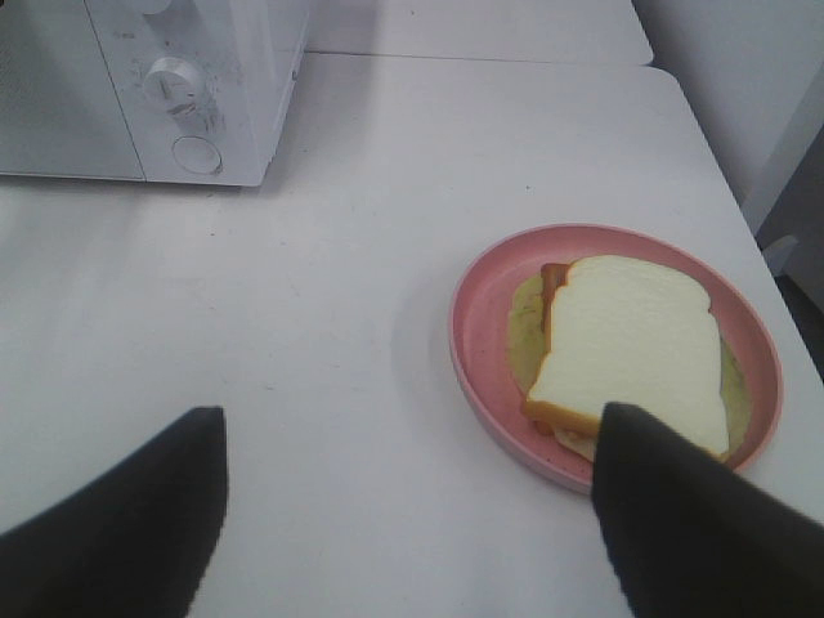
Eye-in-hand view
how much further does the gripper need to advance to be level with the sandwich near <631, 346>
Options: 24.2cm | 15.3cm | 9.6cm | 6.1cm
24.2cm
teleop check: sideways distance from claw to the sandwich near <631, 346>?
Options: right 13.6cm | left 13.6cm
right 13.6cm
